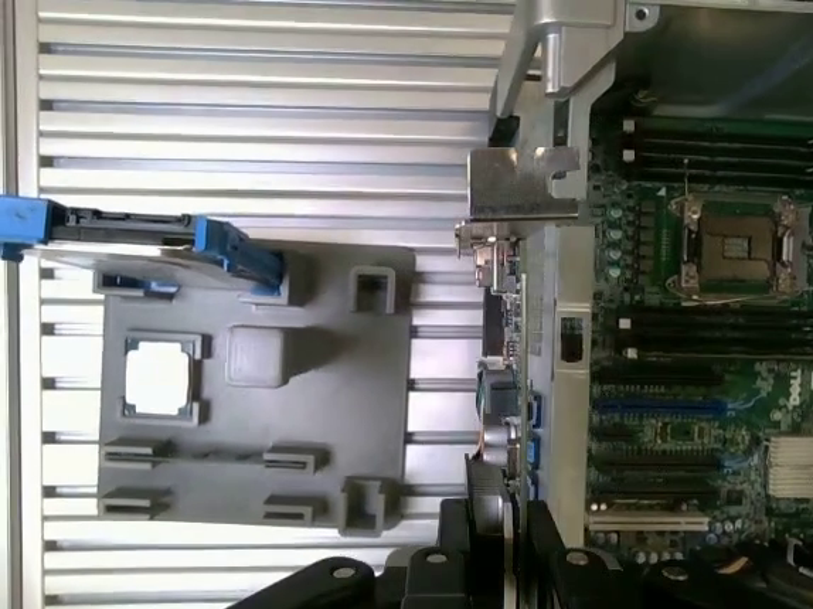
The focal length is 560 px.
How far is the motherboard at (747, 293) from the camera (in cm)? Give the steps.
Real size ≈ 30.3 cm
Edges: (747, 122), (747, 540)
Apparent size = 540 − 122 = 418 px
Depth = focal length × real size ÷ apparent size = 560 × 30.3 ÷ 418 = 40.6 cm
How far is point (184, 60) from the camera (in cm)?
40.2
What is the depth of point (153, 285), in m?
0.39
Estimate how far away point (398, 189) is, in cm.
41.1
